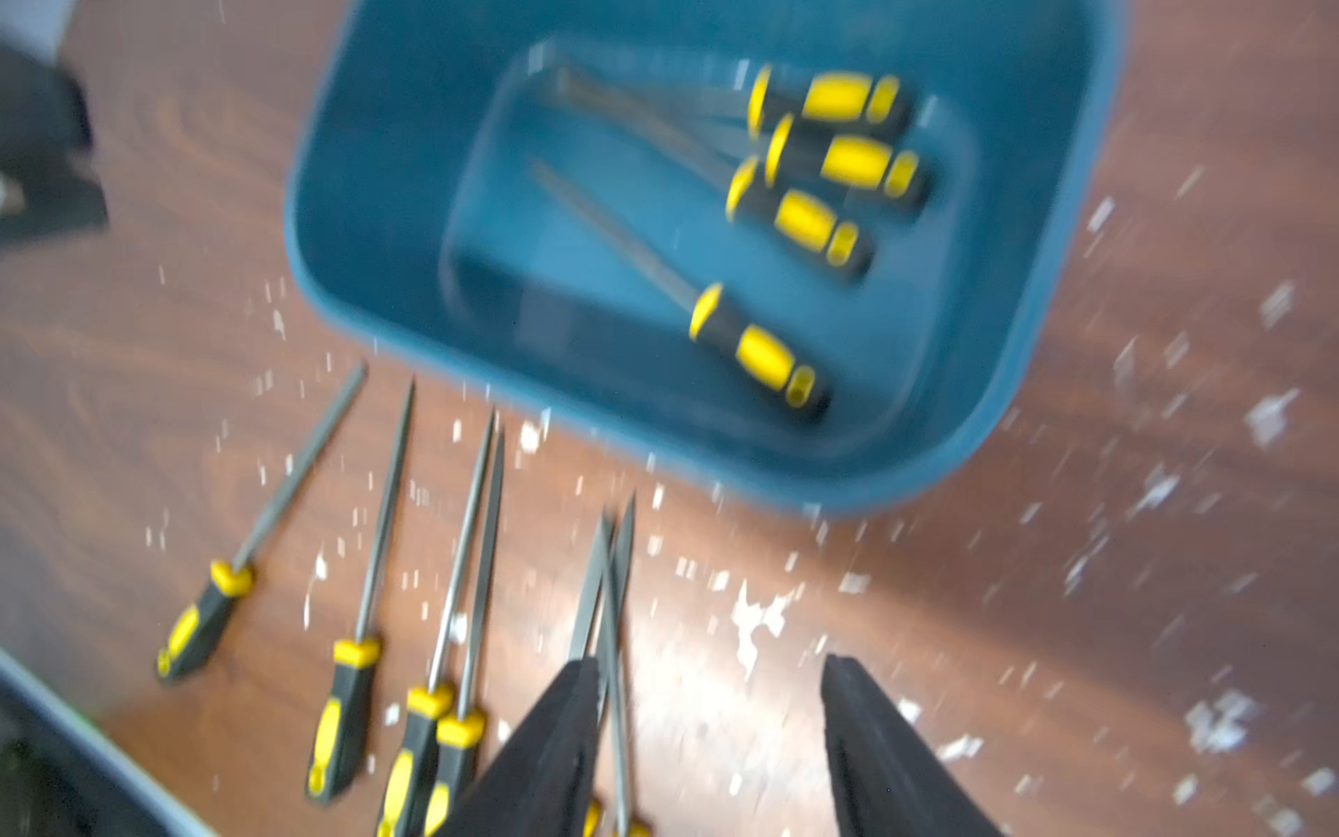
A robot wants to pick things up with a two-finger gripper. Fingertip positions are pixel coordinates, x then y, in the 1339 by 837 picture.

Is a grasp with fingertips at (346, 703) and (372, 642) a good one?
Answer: No

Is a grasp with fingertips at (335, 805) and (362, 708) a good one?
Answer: No

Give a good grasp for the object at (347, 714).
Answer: [[327, 667], [389, 711]]

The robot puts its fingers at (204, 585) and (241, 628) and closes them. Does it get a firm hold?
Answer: Yes

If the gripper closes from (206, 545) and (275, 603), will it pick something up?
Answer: Yes

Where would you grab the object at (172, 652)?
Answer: [[201, 569], [239, 654]]

